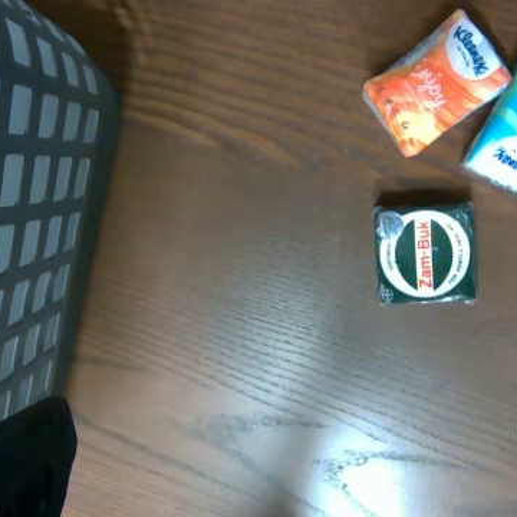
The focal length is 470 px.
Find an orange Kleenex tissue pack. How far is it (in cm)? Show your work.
Position in the image: (451, 73)
Edges: (383, 123), (490, 43)
Apparent size = sqrt((490 - 383)^2 + (123 - 43)^2) = 134 px
True size: about 7.5 cm
Distance from the camera = focal length * true size / apparent size = 470 * 7.5 / 134 = 26.3 cm
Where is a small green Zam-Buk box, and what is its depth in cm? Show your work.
Position in the image: (425, 236)
Edges: (377, 257), (474, 252)
Apparent size = sqrt((474 - 377)^2 + (257 - 252)^2) = 97 px
True size: about 6.0 cm
Distance from the camera = focal length * true size / apparent size = 470 * 6.0 / 97 = 29.1 cm
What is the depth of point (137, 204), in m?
0.350
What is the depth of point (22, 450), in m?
0.079
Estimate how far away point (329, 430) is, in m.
0.349
